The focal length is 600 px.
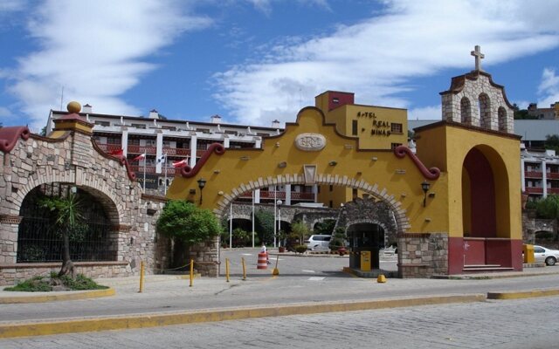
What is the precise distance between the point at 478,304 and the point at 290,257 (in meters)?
27.2

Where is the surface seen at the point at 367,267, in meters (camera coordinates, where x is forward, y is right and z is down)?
(26.94, 3.91, 4.15)

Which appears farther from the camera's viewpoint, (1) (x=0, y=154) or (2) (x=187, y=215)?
(2) (x=187, y=215)

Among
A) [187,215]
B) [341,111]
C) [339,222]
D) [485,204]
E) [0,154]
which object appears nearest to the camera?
[0,154]

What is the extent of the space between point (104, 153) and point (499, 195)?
58.5ft

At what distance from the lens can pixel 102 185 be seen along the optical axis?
68.5 ft

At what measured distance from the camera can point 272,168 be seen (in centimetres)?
2509

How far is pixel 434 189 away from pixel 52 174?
14.9 meters

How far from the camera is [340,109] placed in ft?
238

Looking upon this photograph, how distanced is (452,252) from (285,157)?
313 inches

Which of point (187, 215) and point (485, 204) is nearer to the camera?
point (187, 215)

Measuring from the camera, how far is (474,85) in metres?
27.0

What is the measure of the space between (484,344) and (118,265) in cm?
1553

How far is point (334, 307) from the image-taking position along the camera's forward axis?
1275 cm

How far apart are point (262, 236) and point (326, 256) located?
66.0ft

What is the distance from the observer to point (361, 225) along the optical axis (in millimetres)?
27578

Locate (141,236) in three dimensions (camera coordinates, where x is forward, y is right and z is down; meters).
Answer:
(23.42, -5.33, 2.39)

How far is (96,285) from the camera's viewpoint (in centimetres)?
1670

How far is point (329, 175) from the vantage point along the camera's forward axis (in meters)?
25.2

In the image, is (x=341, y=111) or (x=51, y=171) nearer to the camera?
(x=51, y=171)

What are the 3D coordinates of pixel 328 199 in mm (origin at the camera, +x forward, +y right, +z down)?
(74875, 6114, 3084)

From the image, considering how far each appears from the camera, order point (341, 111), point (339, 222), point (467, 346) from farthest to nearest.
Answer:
point (341, 111)
point (339, 222)
point (467, 346)

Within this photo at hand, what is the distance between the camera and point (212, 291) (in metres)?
18.1
